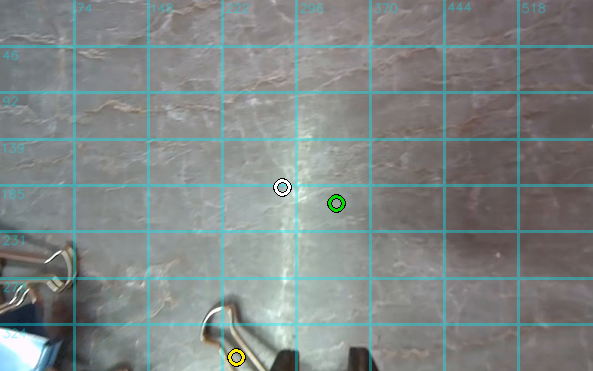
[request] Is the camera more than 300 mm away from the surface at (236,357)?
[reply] Nope
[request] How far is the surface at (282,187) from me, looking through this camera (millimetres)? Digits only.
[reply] 157
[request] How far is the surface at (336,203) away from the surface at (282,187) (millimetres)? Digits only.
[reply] 28
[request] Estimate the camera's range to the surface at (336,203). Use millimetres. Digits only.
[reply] 149
